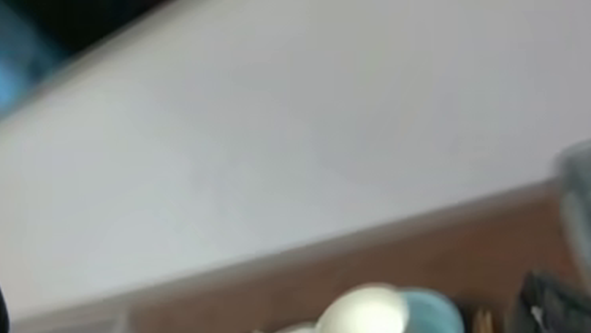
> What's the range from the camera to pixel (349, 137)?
Somewhere near 643 millimeters.
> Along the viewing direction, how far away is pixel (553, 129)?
The depth is 581 millimeters.
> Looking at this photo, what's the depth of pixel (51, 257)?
It's 894 millimeters away.
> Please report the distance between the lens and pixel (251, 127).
Estimated at 671 millimeters.
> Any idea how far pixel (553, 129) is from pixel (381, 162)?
The distance is about 191 millimeters.
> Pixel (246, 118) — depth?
That's 666 millimeters.
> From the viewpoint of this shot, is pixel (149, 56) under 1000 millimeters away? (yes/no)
yes
